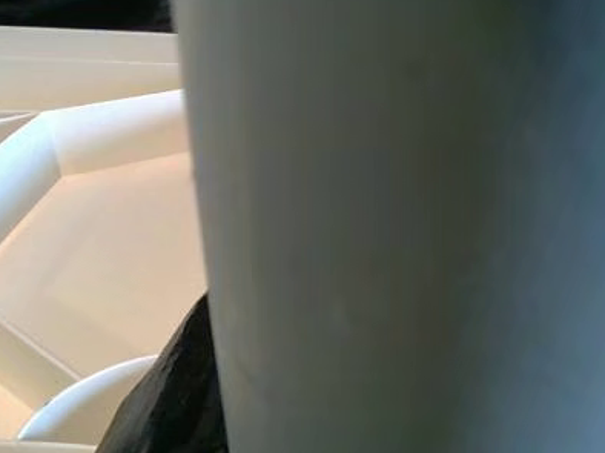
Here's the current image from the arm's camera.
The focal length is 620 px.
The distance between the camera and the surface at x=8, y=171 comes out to 253 mm.
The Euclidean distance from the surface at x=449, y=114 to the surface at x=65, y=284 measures 187 mm.
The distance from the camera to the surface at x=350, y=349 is 53 mm.
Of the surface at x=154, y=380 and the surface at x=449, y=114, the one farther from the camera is the surface at x=154, y=380.
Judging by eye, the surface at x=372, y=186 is 46 mm from the camera.
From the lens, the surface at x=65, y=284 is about 207 mm away.
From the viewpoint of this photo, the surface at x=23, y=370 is 174 mm away.
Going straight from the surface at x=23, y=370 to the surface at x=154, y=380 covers 128 mm.
